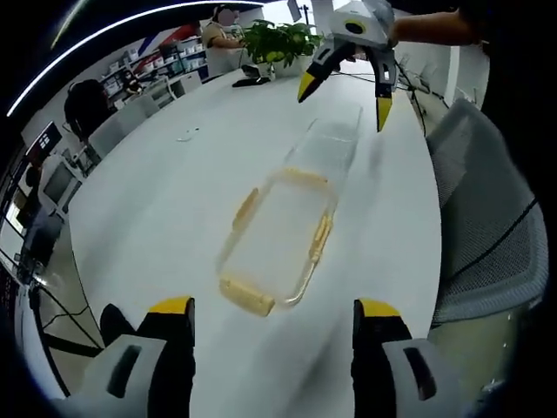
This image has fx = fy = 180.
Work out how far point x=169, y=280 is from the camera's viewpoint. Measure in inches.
8.1 inches.
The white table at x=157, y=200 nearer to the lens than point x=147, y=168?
Yes.
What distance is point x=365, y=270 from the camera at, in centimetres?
18.5 centimetres.
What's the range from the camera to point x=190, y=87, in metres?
2.372 metres.
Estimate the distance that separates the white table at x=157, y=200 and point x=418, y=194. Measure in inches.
18.2 inches.
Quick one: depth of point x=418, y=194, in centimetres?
23.3 centimetres.
